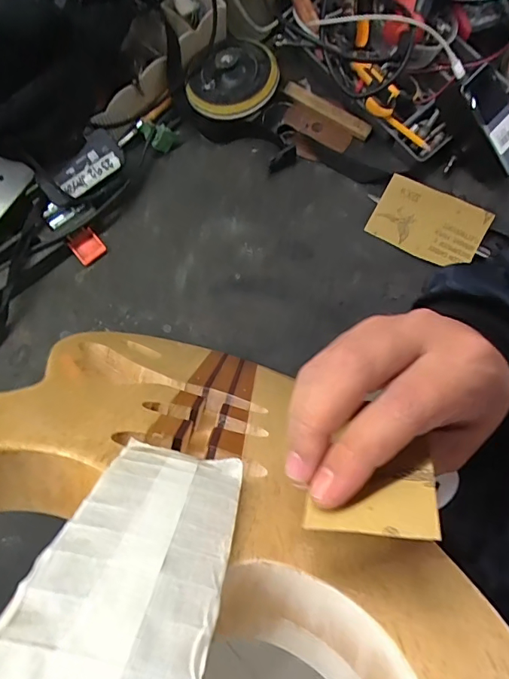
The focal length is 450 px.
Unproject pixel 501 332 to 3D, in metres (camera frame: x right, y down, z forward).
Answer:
(0.131, -0.004, 0.239)

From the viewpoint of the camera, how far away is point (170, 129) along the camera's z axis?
59.3cm

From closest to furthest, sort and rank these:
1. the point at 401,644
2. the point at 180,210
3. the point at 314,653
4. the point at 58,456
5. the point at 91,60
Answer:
1. the point at 401,644
2. the point at 314,653
3. the point at 58,456
4. the point at 91,60
5. the point at 180,210

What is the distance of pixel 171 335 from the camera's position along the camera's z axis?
1.843ft

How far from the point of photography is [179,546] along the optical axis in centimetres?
15.6

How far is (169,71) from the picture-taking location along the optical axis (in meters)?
0.568

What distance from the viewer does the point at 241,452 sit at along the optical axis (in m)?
0.274

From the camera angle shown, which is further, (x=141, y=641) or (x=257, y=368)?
(x=257, y=368)

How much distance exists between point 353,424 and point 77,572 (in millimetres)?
102

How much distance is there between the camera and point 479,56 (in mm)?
599

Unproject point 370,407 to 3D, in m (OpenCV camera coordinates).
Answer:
(0.043, 0.025, 0.169)

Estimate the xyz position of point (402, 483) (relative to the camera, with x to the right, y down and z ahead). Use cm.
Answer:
(5.5, 5.3, 16.8)

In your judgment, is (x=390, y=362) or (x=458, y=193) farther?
(x=458, y=193)

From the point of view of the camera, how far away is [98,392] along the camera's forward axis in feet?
1.030

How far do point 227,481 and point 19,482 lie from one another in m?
0.102

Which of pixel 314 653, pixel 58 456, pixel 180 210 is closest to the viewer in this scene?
pixel 314 653

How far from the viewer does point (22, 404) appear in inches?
10.30

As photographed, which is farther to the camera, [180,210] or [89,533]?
[180,210]

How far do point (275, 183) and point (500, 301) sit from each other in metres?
0.432

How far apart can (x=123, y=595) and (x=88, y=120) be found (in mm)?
548

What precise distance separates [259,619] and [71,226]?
513 millimetres

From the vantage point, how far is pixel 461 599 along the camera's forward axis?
0.592ft

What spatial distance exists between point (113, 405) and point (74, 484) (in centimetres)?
8.2
